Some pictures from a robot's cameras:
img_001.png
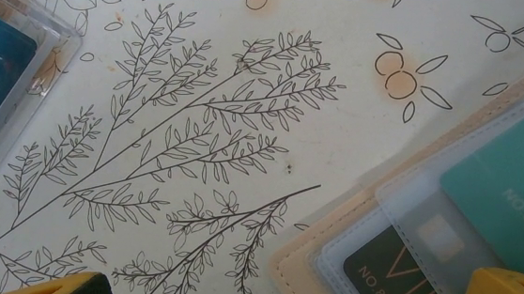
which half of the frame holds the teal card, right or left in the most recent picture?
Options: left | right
right
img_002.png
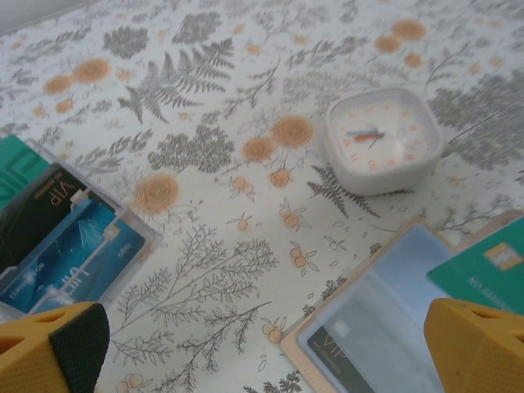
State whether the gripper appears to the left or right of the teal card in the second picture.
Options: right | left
right
